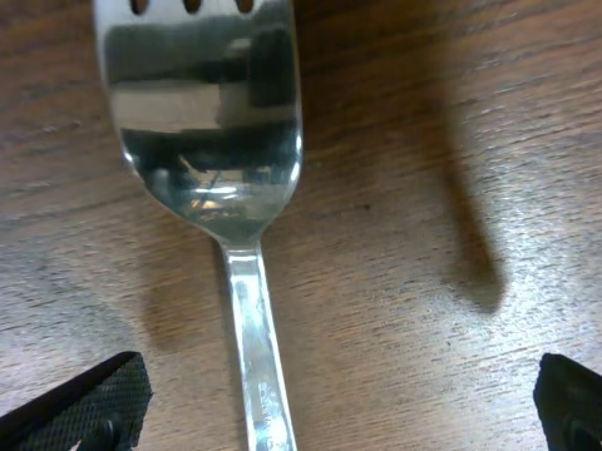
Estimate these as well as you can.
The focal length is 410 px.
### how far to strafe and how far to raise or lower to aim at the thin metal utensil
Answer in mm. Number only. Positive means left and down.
(+21, -66)

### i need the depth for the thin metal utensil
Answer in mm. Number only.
62

